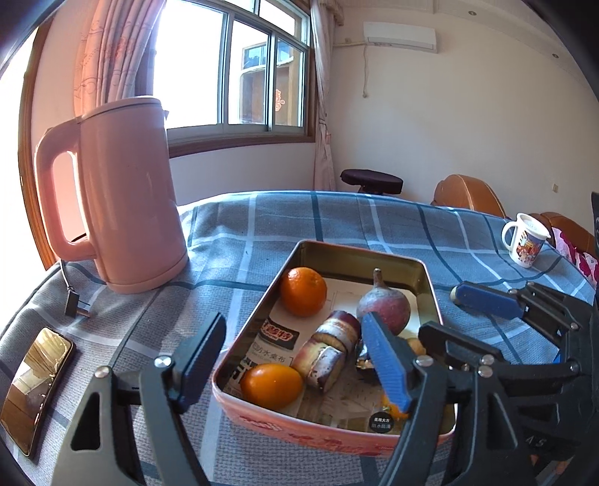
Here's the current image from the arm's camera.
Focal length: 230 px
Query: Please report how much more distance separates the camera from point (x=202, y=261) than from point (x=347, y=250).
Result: approx. 4.4cm
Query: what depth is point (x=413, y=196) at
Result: approx. 220.0cm
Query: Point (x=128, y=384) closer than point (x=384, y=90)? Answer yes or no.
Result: yes
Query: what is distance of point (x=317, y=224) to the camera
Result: approx. 35.7cm
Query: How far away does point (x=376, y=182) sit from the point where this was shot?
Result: approx. 184.6cm
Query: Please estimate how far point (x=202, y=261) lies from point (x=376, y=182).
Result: approx. 188.5cm
